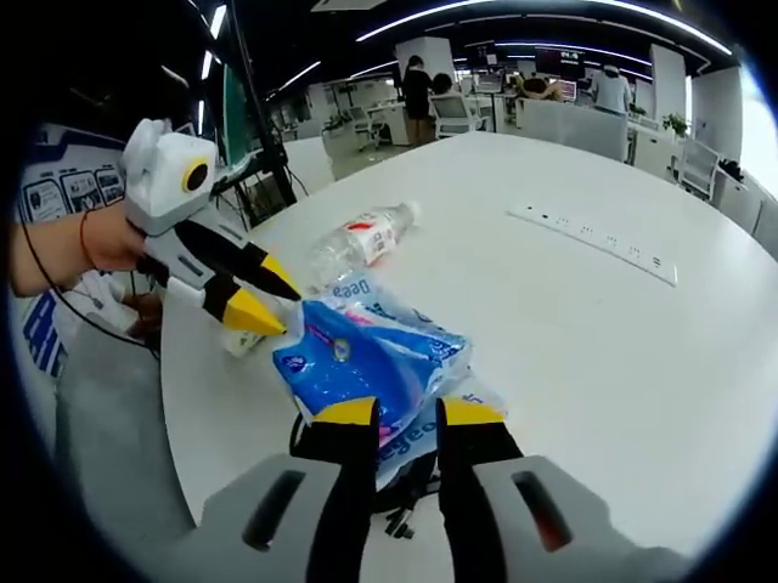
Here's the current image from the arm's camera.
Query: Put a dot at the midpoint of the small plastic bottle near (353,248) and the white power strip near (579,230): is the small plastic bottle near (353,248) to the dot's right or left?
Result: Left.
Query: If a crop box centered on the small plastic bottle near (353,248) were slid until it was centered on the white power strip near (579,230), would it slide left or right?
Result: Right.
